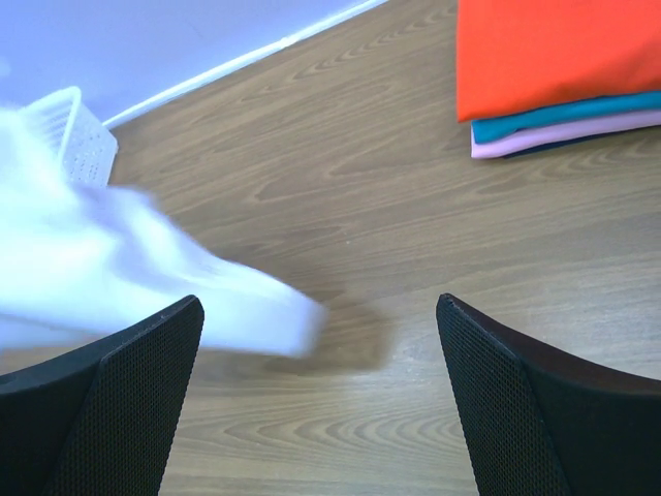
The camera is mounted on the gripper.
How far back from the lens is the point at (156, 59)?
648mm
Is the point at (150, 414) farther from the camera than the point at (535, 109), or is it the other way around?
The point at (535, 109)
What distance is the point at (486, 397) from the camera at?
100mm
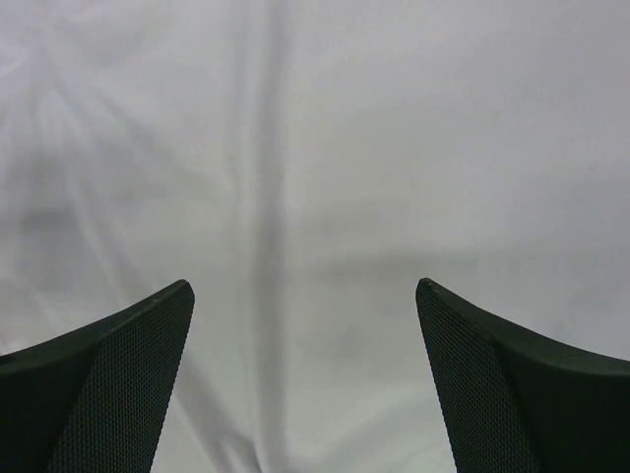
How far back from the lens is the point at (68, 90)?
302mm
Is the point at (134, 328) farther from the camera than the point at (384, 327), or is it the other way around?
The point at (384, 327)
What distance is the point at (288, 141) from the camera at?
259mm
